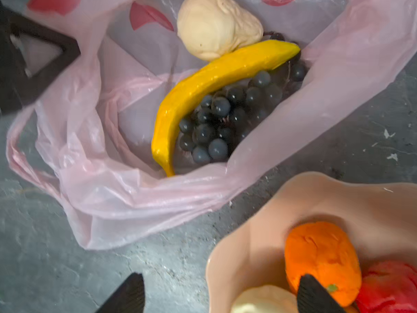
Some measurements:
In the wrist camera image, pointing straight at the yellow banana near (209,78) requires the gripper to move up.
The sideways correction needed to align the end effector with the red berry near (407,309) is 0.14 m to the right.
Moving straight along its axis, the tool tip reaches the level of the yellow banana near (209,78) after 0.19 m.
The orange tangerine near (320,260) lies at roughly 0.18 m from the camera.
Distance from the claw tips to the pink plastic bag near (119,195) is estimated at 0.15 m.
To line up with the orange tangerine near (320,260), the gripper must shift right.
